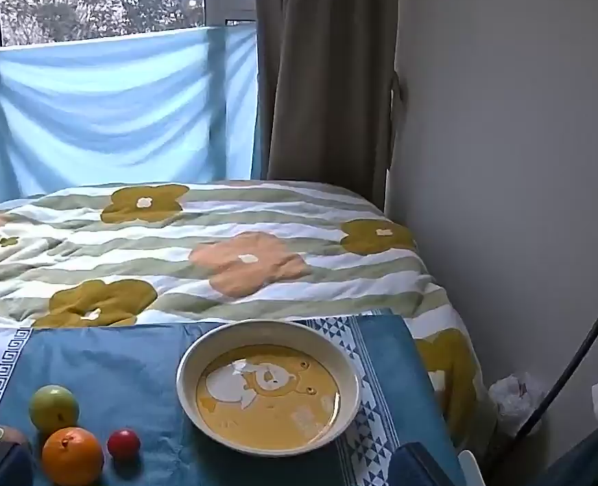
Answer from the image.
Operator: The surface at <384, 391> and the surface at <417, 22>: which of them is farther from the lens?
Robot: surface at <417, 22>
Operator: Which sits in front relative to the camera, the surface at <165, 1> or the surface at <156, 246>?
Robot: surface at <156, 246>
Operator: Is it the case that the surface at <505, 422> is closer to the camera than the surface at <225, 197>? Write 1 for yes and 0 for no.
Robot: 1
Operator: Please tell me the depth of the surface at <352, 122> as seen from the camera. Give it in metres. Digits only.
Robot: 1.62
